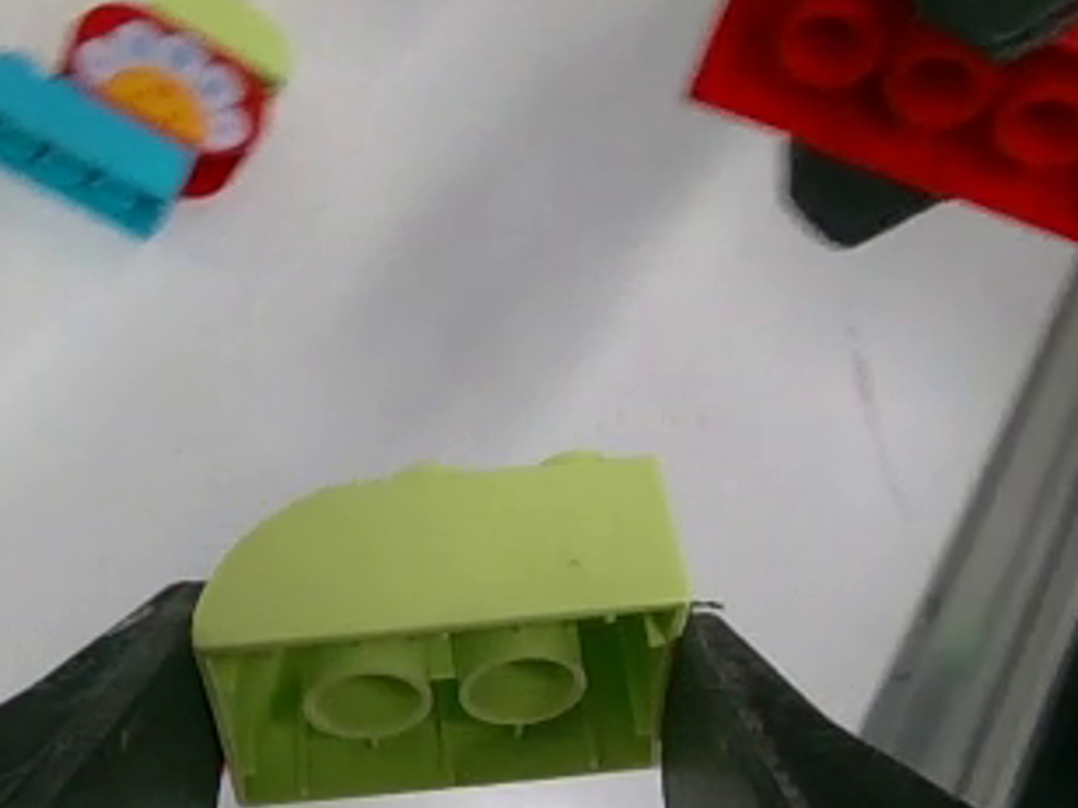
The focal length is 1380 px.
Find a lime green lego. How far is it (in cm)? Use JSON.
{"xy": [421, 631], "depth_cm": 13.3}
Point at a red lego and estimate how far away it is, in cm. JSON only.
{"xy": [1051, 134], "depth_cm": 18.8}
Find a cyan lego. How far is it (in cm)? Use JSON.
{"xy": [33, 124], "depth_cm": 39.5}
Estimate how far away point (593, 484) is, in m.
0.143
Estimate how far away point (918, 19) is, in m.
0.172
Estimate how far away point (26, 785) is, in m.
0.087
